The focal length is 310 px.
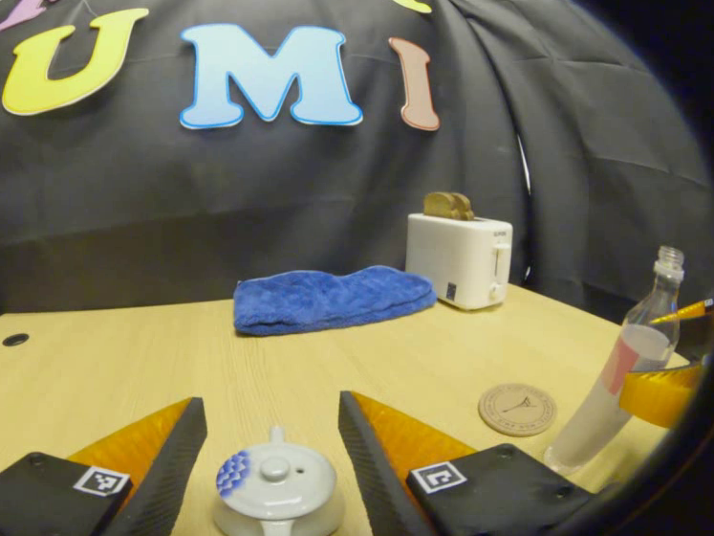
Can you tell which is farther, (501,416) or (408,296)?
(408,296)

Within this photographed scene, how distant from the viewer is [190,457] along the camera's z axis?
0.094 m

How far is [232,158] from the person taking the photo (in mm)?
509

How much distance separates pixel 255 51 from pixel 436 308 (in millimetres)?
693

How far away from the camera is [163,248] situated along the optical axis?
489mm

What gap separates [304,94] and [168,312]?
0.575 m

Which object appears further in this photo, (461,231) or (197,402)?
(461,231)

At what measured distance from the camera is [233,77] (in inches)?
18.39

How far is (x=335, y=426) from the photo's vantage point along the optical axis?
25.3 cm

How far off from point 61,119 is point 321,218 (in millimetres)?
602

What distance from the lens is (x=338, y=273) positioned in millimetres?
670

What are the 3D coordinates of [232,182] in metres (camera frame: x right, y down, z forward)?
(-0.226, -0.187, 0.520)

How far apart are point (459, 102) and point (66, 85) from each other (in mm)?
935

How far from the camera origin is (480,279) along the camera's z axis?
20.24 inches

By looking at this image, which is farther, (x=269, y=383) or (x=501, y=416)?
(x=269, y=383)

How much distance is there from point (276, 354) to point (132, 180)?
17.29 inches

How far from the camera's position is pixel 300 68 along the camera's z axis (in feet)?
1.700

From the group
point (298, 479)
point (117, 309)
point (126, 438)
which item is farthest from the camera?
point (117, 309)

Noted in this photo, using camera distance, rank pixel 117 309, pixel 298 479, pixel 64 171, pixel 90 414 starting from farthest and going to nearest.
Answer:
pixel 117 309 > pixel 64 171 > pixel 90 414 > pixel 298 479

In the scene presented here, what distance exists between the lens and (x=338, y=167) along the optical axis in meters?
0.609

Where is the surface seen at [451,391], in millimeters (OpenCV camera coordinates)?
(117, 153, 311)

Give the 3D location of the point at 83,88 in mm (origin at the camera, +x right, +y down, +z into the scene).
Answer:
(-473, -411, 303)

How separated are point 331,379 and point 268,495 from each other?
24.2 centimetres
